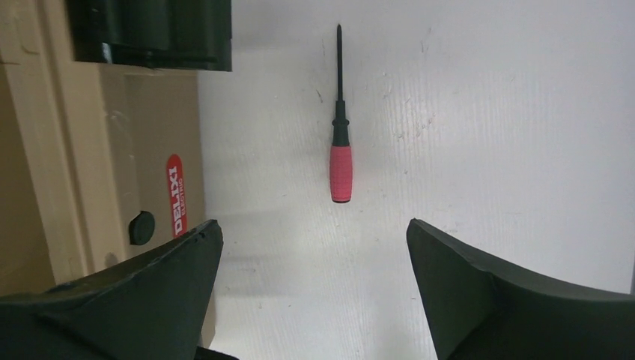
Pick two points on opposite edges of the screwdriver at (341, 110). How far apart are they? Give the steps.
Real span ~ 15.9 cm
Opposite edges: (341, 27), (341, 202)
Span in the image = 202 - 27 = 175 px
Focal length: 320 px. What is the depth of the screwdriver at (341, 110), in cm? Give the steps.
Distance from the camera = focal length * real span / span in the image = 320 * 15.9 / 175 = 29.1 cm
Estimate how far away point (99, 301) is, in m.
0.063
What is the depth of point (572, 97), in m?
0.283
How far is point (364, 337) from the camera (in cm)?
37.9
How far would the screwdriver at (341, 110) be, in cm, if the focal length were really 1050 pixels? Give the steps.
Distance from the camera = focal length * real span / span in the image = 1050 * 15.9 / 175 = 95.4 cm
